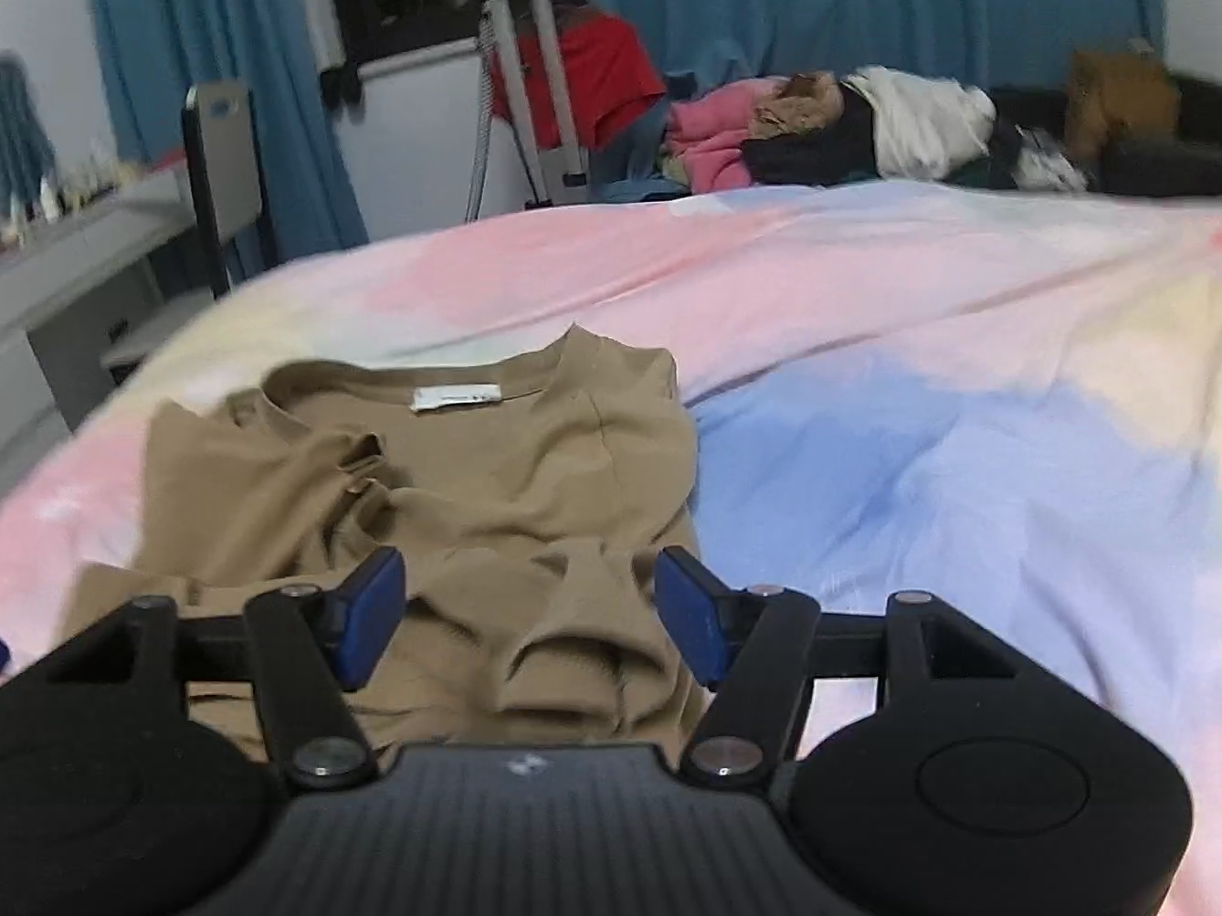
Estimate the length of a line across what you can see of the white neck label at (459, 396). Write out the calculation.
Real span: about 5.9 cm
Edge pixels: (412, 400), (501, 394)
Span in the image = sqrt((501 - 412)^2 + (400 - 394)^2) = 89 px
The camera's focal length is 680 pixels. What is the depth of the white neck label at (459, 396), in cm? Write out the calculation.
Distance = focal length * real span / span in the image = 680 * 5.9 / 89 = 45.1 cm
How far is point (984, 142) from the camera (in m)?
0.942
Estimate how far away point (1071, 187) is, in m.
0.986
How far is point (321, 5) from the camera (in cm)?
161.2
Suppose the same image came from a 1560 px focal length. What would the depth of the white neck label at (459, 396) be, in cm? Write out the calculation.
Distance = focal length * real span / span in the image = 1560 * 5.9 / 89 = 103.4 cm
